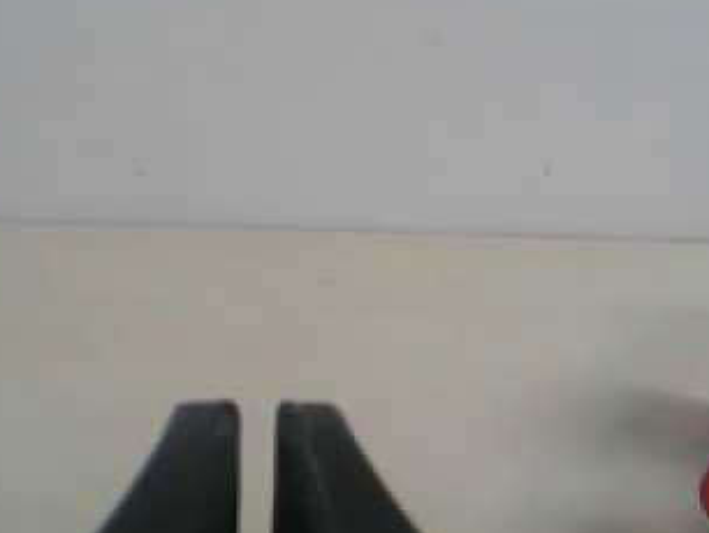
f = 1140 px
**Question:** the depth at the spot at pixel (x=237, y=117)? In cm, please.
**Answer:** 66.2 cm.

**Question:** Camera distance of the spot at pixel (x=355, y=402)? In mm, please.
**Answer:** 548 mm.

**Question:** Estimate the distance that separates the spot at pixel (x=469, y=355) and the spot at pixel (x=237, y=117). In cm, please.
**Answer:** 19.5 cm.

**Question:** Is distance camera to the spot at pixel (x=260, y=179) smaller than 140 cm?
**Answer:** Yes.

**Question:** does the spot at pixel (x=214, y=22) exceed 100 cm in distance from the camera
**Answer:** No.

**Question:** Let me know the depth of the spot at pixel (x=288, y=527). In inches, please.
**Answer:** 4.0 in.

